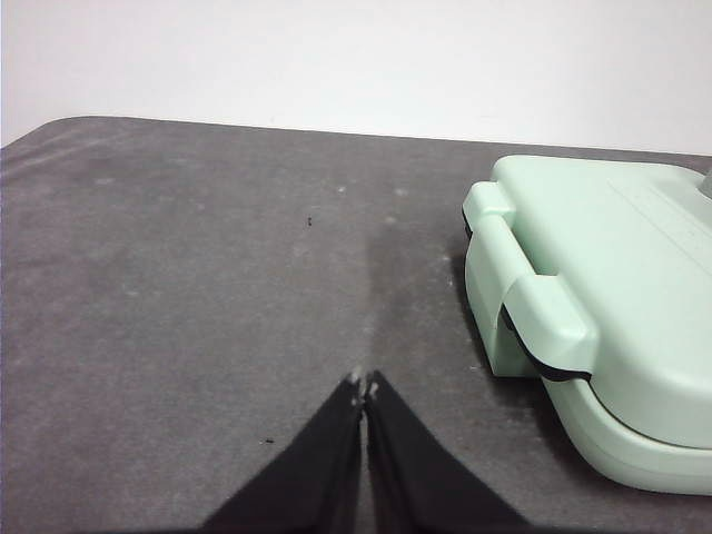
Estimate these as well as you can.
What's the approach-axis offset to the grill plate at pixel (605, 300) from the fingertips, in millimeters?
104 mm

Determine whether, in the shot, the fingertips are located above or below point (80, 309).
Below

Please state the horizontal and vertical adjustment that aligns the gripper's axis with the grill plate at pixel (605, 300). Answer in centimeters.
Right by 10.8 cm, down by 2.3 cm

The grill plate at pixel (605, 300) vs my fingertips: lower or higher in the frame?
Higher

